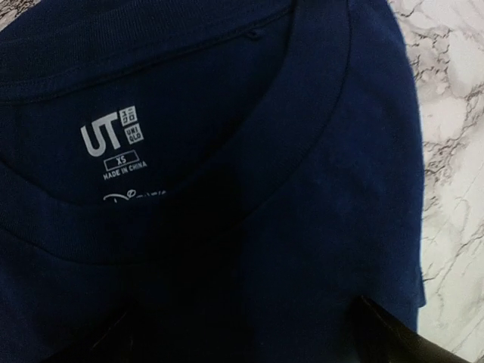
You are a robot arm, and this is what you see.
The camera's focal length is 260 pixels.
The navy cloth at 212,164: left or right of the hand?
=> Left
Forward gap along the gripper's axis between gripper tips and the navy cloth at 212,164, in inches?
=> Approx. 0.6 inches
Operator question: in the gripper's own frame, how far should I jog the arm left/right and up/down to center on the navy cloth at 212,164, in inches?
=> Left 0.5 inches / up 2.3 inches
